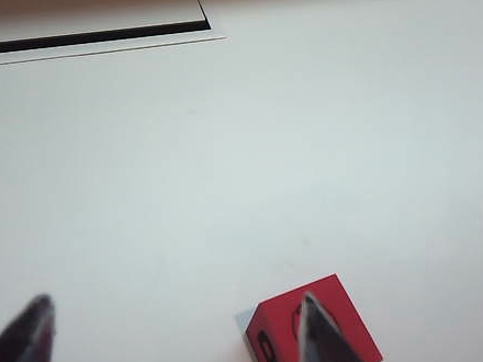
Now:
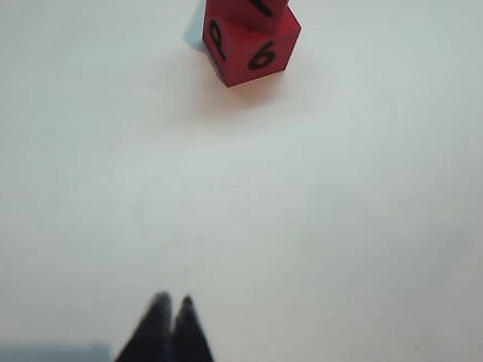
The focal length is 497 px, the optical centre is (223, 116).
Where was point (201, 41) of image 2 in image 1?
[244, 333]
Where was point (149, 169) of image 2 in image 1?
out of view
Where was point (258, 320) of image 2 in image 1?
out of view
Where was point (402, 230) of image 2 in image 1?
out of view
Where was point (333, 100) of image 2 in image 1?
out of view
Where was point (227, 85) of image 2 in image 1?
out of view
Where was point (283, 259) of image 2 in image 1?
out of view
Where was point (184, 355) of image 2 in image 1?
on the gripper
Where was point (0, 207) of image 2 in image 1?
out of view
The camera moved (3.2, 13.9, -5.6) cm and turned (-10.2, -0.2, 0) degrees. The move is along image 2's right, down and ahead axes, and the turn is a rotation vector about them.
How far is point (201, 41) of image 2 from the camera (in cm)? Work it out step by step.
Same point in image 1: (244, 333)
Lens distortion: small
With the camera's turn undone = (244, 333) rotated by (10.2, 0.2, 0) degrees = (244, 234)
Disparity in y = 234 - 41 = 193 px
Pixels from centre = 234 - 116 = 118 px
Depth = (focal length * move down - pixels from centre * move ahead) / disparity = (497 * 13.9 - 118 * (-5.6)) / 193 = (6908.3 - (-660.8)) / 193 = 7569.1 / 193 = 39.2 cm
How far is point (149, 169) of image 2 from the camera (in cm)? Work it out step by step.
Same point in image 1: out of view, so can't triangulate
Estimated depth ~ 33.0 cm
